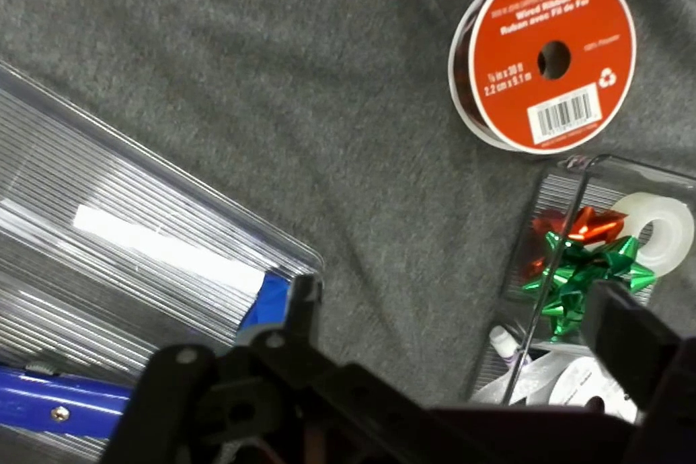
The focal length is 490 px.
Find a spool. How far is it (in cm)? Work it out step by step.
Pixel: (540, 66)
Edges: (448, 76), (631, 76)
Apparent size = 631 - 448 = 183 px
True size ≈ 10.1 cm
Depth = focal length × true size / apparent size = 490 × 10.1 / 183 = 27.0 cm
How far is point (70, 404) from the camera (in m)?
0.25
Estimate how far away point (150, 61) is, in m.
0.25
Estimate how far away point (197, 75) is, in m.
0.26
